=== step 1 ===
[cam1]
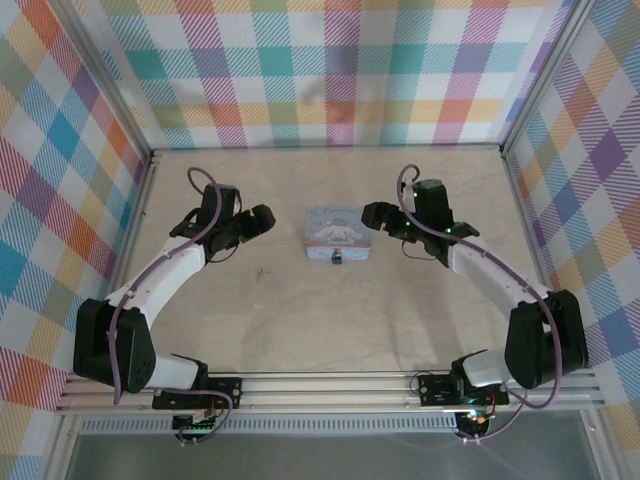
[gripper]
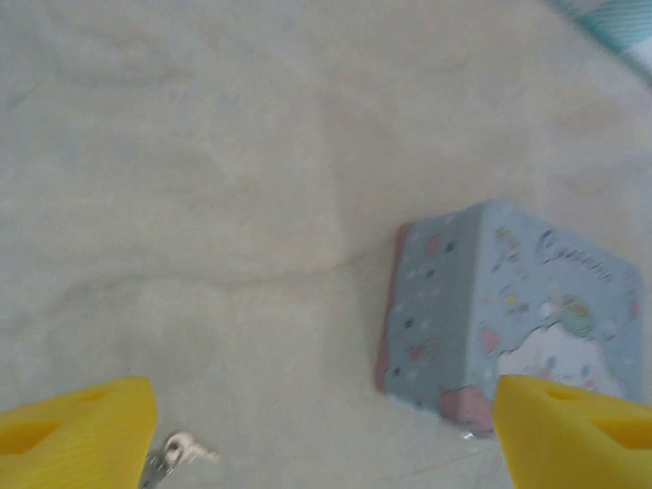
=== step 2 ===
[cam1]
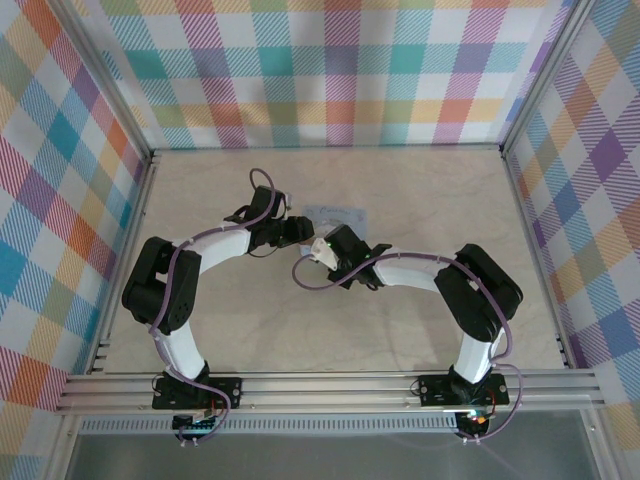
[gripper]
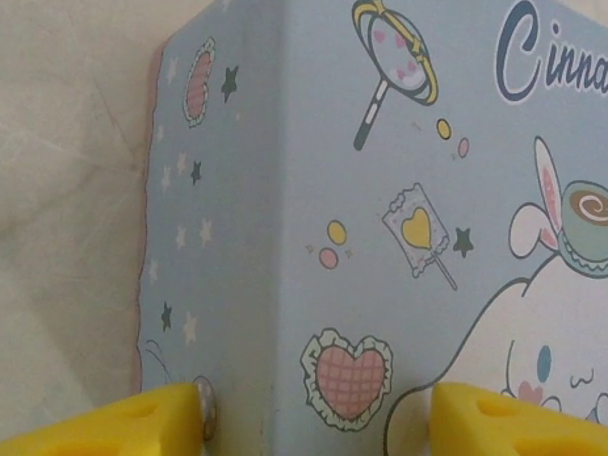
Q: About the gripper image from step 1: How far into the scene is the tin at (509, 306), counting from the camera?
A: 22.2 cm
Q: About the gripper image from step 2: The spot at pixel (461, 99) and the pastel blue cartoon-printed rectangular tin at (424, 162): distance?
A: 1.6 cm
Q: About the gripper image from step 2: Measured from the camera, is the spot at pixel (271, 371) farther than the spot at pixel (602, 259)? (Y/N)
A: N
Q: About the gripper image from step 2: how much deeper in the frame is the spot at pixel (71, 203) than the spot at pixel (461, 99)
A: 3.2 cm
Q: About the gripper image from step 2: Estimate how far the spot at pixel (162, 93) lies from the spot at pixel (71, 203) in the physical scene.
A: 3.5 cm
